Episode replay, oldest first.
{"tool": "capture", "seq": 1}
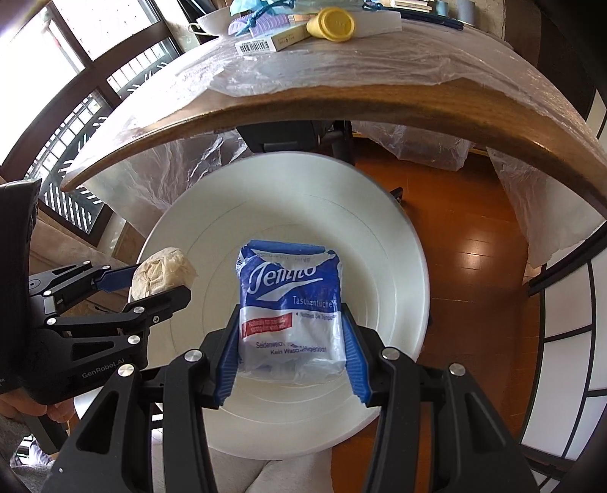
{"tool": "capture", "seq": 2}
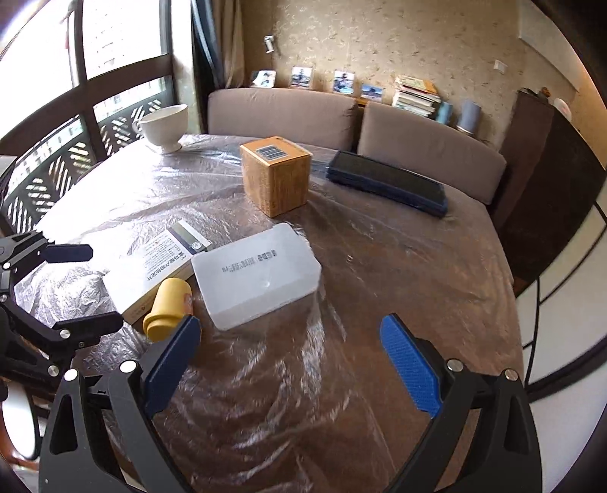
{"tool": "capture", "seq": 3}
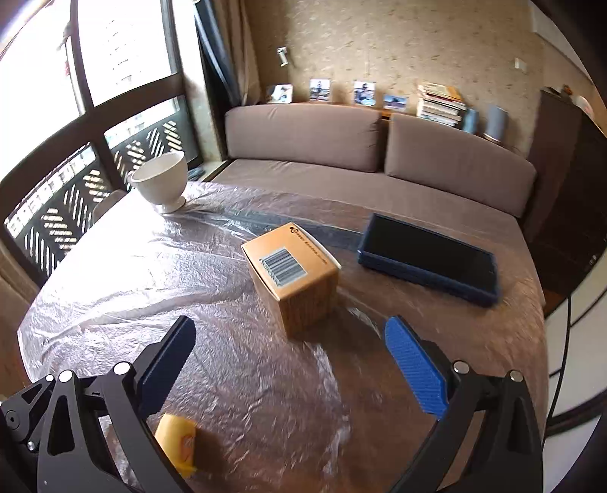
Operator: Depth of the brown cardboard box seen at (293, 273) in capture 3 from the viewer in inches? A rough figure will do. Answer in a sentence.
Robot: The z-distance from the camera to the brown cardboard box seen at (293, 273) in capture 3 is 6 inches.
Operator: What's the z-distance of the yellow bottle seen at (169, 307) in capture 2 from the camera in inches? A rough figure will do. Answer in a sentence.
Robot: The z-distance from the camera to the yellow bottle seen at (169, 307) in capture 2 is 5 inches.
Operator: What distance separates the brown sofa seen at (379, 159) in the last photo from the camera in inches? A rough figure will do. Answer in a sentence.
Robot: The brown sofa seen at (379, 159) in the last photo appears at a camera distance of 45 inches.
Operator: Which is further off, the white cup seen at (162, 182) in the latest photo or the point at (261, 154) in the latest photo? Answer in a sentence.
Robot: Measured from the camera, the farther of the white cup seen at (162, 182) in the latest photo and the point at (261, 154) in the latest photo is the point at (261, 154) in the latest photo.
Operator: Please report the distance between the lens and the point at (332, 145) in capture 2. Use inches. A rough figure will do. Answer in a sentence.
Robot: The distance between the camera and the point at (332, 145) in capture 2 comes out to 48 inches.
